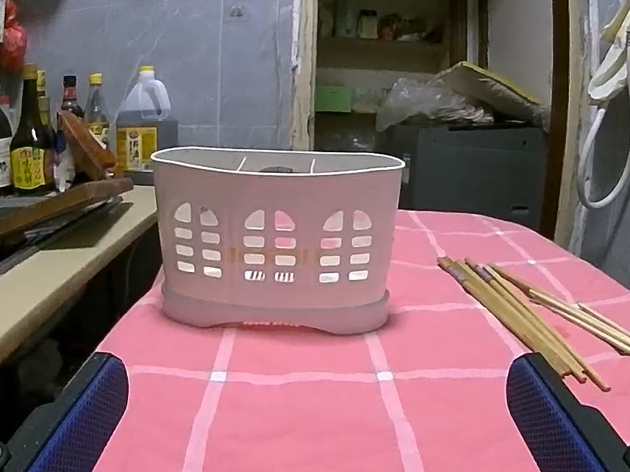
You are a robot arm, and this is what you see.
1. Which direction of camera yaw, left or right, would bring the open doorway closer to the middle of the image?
right
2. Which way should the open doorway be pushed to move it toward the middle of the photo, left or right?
left
